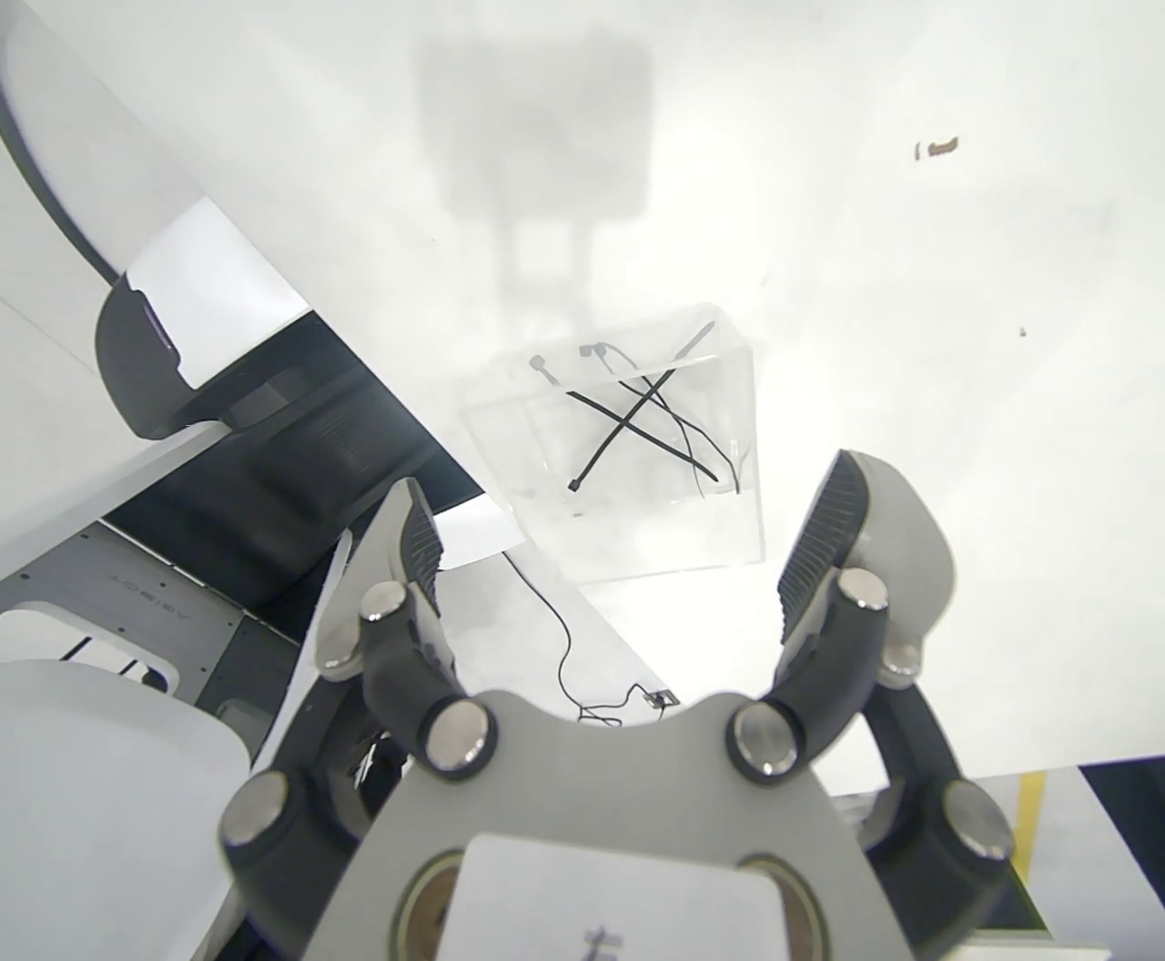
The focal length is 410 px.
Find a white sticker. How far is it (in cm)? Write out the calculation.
Location: (523, 899)
Edge pixels: (453, 897), (780, 897)
Span in pixels = 780 - 453 = 327 px
True span ~ 3.5 cm
Depth = focal length * true span / span in pixels = 410 * 3.5 / 327 = 4.4 cm
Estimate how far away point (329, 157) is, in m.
0.128
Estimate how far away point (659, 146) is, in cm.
12.4
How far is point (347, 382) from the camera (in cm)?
54.3
